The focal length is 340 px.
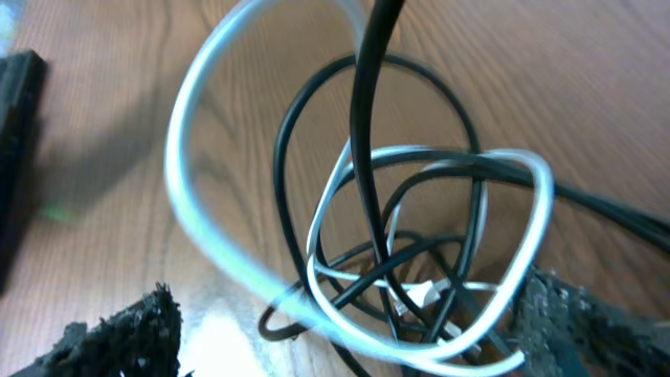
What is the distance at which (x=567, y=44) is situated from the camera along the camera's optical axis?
1.039 feet

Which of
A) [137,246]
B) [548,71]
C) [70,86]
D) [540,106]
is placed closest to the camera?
[137,246]

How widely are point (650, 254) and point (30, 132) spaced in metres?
0.53

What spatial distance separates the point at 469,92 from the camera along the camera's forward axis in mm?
299

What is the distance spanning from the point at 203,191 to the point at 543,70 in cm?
31.5

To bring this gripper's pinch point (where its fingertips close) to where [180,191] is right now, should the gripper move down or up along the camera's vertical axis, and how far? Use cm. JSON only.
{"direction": "up", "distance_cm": 3.1}

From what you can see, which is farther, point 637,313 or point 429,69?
point 429,69

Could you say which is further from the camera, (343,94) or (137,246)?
(343,94)

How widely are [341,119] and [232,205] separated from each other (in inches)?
4.66

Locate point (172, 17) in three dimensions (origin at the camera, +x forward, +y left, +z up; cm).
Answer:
(42.9, 20.4, 21.6)

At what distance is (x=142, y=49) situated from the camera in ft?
1.31

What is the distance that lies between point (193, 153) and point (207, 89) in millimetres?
83

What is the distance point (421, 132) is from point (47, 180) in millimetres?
336

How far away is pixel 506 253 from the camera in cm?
22.0

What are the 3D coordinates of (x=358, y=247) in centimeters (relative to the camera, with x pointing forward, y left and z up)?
(23.4, -1.8, -4.2)

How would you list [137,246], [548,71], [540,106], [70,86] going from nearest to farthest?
1. [137,246]
2. [540,106]
3. [548,71]
4. [70,86]

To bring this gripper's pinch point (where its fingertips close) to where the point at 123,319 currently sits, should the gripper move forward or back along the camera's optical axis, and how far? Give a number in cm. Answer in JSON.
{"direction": "back", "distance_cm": 1.9}

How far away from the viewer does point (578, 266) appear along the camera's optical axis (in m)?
0.21

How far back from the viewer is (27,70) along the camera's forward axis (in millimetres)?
372

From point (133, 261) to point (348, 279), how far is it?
0.16m

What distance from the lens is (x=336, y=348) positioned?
20.3 cm

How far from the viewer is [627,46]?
306 millimetres

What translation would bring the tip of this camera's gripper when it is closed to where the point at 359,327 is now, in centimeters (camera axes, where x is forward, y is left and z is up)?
(11.3, -1.7, -5.2)

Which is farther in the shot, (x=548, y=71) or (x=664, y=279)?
(x=548, y=71)

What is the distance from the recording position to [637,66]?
291 mm

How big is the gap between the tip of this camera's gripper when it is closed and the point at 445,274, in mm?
145

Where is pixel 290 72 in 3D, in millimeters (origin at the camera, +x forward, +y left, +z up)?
(342, 42, 115)
